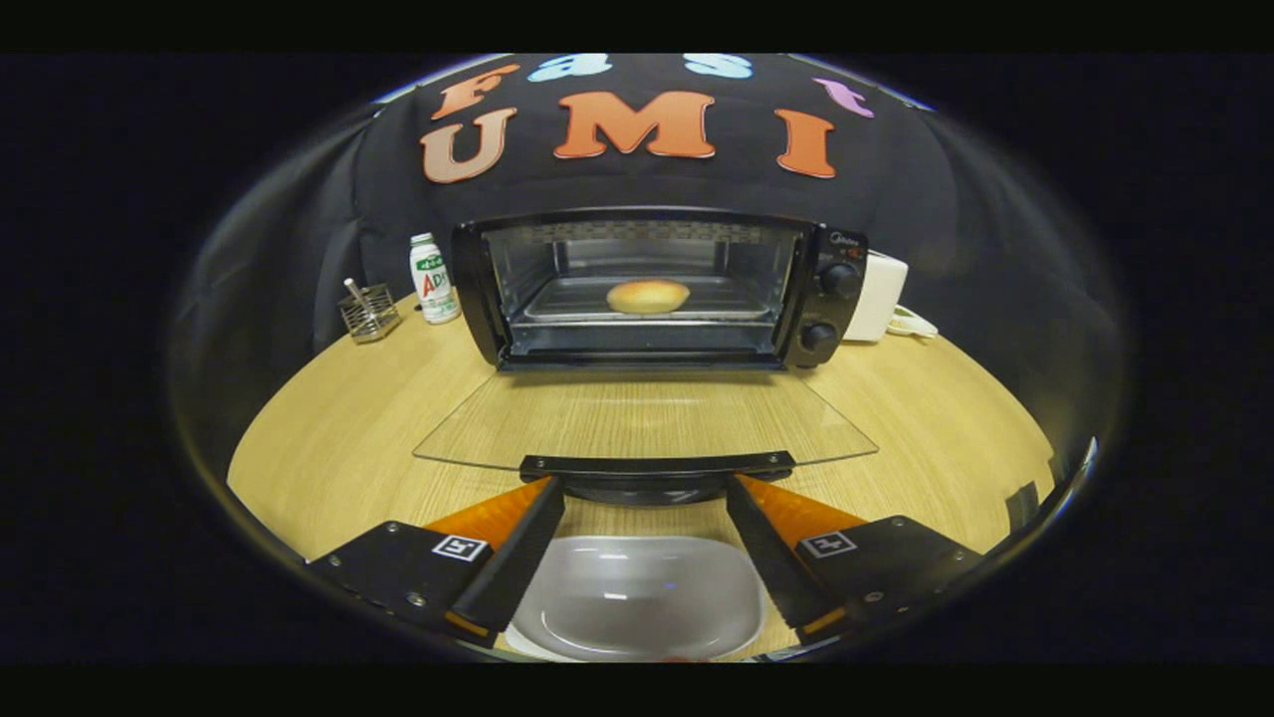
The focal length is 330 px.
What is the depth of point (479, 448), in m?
0.244
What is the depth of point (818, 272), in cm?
23.7
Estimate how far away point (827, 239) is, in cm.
21.7
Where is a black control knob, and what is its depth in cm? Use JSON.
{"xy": [842, 277], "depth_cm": 22.8}
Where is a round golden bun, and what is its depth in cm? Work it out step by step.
Position in the image: (648, 295)
Edges: (607, 296), (688, 296)
Apparent size = 688 - 607 = 81 px
Real size ≈ 7.5 cm
Distance from the camera = focal length * real size / apparent size = 330 * 7.5 / 81 = 30.6 cm
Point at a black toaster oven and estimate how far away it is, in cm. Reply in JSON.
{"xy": [771, 270], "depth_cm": 28.7}
